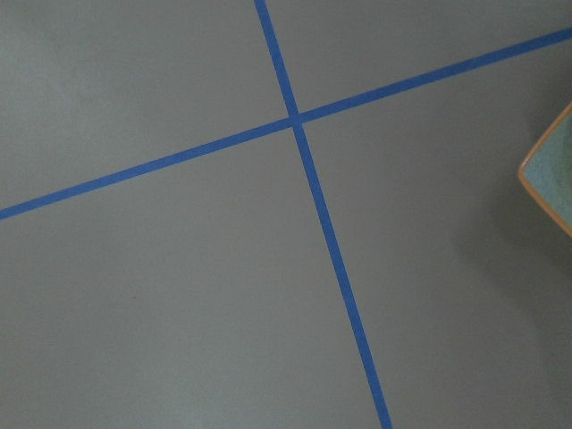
1. Work out how far the spot at pixel 289,182 is from the camera's viewpoint. Measure in cm. Format: JSON
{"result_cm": 40.1}
2. i need the depth for the spot at pixel 156,25
Measure in cm. Format: JSON
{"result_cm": 41.2}
3. Depth estimate for the spot at pixel 275,328, please. Measure in cm. Format: JSON
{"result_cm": 40.6}
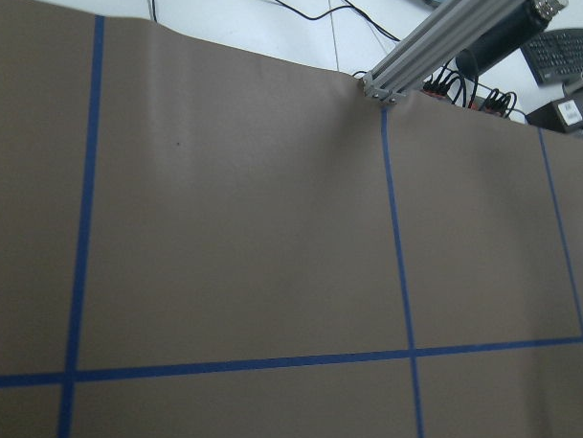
4. Work out how far the spot at pixel 308,34 is from the camera's viewpoint. Measure in cm. Format: JSON
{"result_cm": 82.7}
5. i need the depth for the spot at pixel 206,205
Measure in cm. Format: JSON
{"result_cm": 50.9}
6. Depth estimate for the spot at pixel 72,252, please. Measure in cm. Format: JSON
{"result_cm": 43.6}
